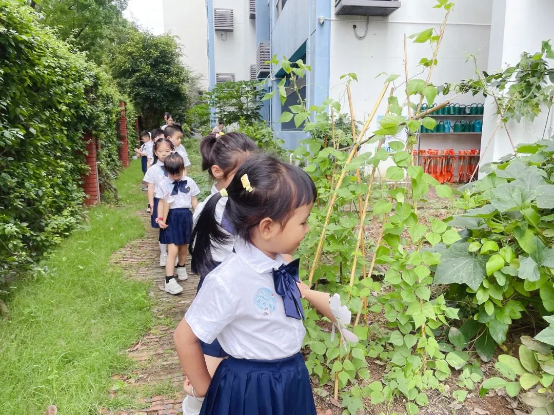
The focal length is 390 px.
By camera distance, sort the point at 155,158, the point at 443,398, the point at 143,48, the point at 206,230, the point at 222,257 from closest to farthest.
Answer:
the point at 206,230 → the point at 222,257 → the point at 443,398 → the point at 155,158 → the point at 143,48

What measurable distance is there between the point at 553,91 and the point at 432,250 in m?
3.03

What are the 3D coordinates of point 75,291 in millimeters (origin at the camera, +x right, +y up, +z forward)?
(-1708, -716, 3344)

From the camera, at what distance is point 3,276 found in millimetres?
3057

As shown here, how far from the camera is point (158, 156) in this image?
15.0 ft

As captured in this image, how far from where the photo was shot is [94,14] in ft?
64.4

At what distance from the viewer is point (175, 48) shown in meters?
18.1

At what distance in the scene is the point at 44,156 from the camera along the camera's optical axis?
4.05 metres

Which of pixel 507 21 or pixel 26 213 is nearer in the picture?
pixel 26 213

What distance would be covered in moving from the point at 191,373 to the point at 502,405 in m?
1.74

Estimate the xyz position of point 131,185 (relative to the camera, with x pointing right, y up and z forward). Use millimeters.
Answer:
(-3367, 503, 9094)

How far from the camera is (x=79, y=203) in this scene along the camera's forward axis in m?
5.46

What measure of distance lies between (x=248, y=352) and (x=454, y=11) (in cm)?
837

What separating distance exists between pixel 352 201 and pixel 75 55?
5.11 meters

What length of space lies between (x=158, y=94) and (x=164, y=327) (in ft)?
54.3

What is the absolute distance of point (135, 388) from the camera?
7.62ft

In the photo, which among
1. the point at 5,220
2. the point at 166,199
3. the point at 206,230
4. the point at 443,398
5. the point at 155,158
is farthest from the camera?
the point at 155,158

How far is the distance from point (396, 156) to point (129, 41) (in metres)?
19.0

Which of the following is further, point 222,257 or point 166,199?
point 166,199

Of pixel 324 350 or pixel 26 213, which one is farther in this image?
pixel 26 213

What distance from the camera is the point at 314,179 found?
2439mm

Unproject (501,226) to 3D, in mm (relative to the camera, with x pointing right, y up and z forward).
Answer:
(1154, -96, 2021)

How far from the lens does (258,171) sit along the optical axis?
4.05ft
